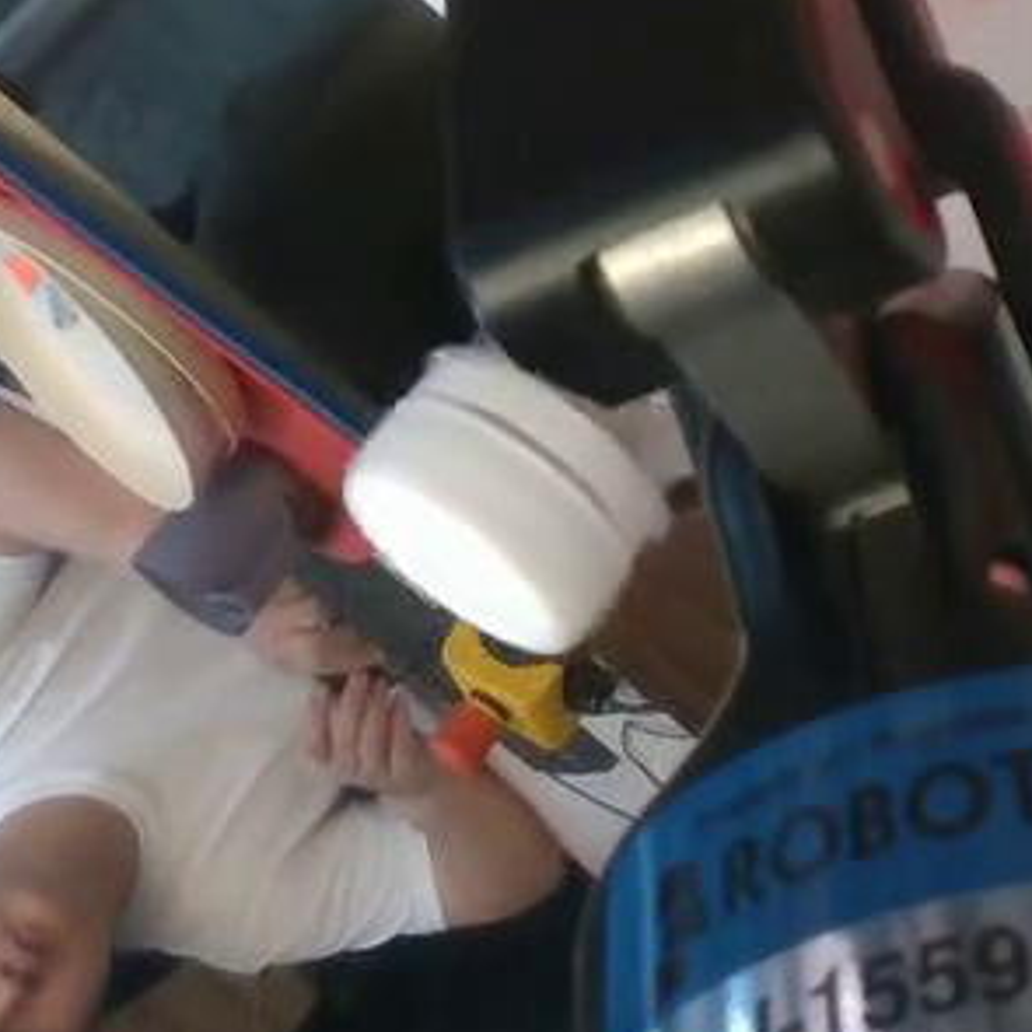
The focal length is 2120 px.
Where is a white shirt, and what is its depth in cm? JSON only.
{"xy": [29, 683], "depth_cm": 176.7}
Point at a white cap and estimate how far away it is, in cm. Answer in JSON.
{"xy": [488, 491], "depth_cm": 22.5}
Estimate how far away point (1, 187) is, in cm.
119.1
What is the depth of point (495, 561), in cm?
22.7
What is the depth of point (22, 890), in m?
1.650
